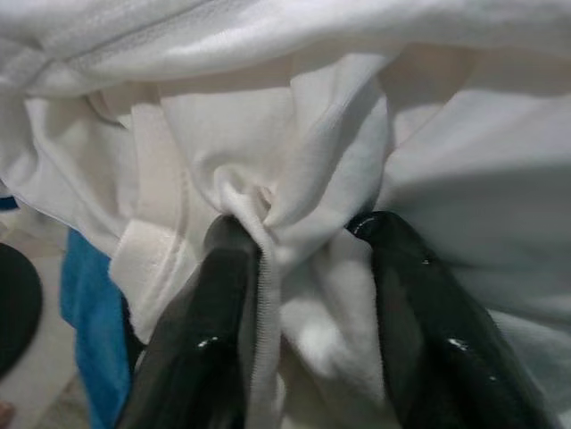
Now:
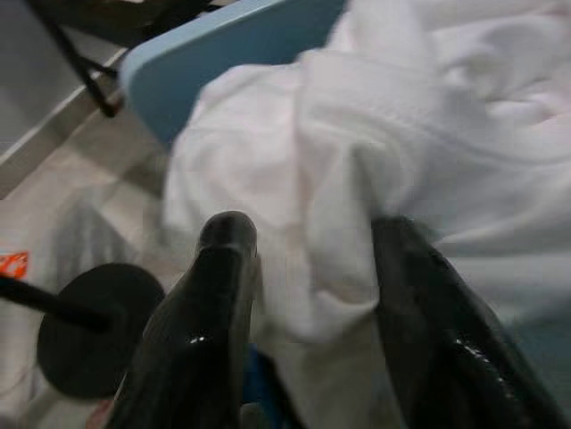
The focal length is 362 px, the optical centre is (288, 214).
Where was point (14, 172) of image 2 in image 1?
out of view
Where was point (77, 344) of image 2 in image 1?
out of view
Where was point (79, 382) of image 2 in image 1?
out of view
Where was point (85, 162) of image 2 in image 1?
out of view
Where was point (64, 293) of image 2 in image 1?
out of view
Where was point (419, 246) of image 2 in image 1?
on the gripper
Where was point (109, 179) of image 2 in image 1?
out of view
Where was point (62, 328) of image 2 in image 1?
out of view
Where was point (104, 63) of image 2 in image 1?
out of view
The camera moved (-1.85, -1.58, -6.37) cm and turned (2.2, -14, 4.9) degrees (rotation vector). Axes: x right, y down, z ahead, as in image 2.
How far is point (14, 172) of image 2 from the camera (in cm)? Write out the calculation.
Same point in image 1: out of view, so can't triangulate
Depth ≈ 100.4 cm
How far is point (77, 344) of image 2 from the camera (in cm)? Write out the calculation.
Same point in image 1: out of view, so can't triangulate
Depth ≈ 82.2 cm
